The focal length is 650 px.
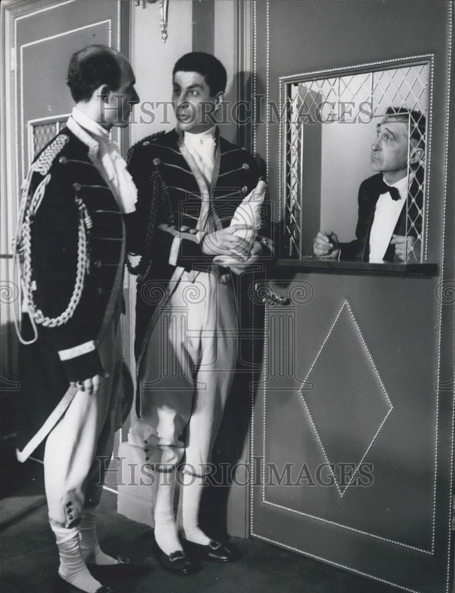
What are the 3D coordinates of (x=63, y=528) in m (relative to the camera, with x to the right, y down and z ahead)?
(-0.49, 0.69, 1.92)

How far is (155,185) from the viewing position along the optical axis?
6.75ft

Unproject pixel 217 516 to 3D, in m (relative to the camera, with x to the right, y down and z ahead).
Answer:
(-0.04, 0.81, 2.38)

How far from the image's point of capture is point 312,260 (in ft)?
7.00

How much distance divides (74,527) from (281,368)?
84 cm

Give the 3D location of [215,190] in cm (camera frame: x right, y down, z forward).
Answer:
(-4, -35, 211)

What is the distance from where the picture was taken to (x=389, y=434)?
204cm

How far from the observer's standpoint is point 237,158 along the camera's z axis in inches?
84.5

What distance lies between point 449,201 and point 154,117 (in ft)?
3.13

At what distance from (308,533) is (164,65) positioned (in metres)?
1.64

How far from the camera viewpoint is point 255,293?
7.38 feet

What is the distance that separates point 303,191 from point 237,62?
1.63 ft

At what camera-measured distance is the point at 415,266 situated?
1.91 metres

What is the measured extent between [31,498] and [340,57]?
180cm

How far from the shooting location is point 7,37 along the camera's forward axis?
2186mm

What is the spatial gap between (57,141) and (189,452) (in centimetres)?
110

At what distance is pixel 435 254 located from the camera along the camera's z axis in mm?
1916

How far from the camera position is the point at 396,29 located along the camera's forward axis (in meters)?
1.90
